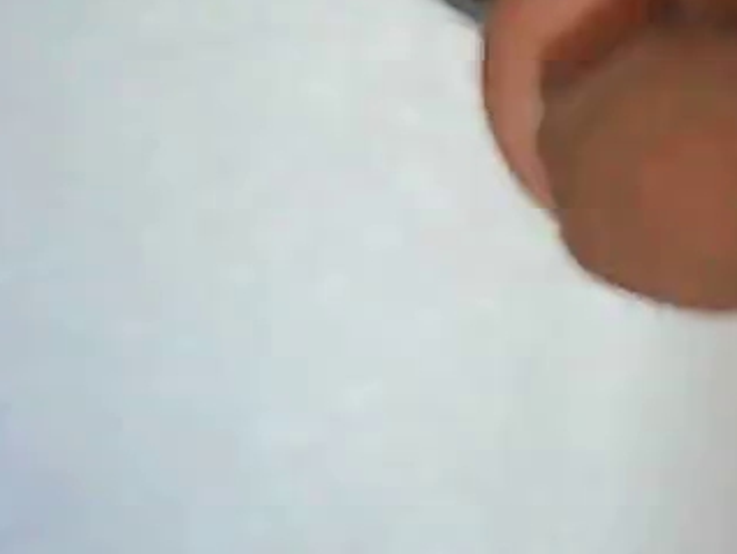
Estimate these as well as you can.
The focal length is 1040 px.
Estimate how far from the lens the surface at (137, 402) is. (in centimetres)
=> 17.0 cm.
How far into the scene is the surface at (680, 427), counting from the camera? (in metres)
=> 0.169 m.
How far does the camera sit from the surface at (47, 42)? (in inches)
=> 5.3 in.
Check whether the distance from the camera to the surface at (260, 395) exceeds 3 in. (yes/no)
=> Yes.
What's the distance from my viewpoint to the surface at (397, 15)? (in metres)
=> 0.130 m.
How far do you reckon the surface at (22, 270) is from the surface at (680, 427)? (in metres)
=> 0.105 m.
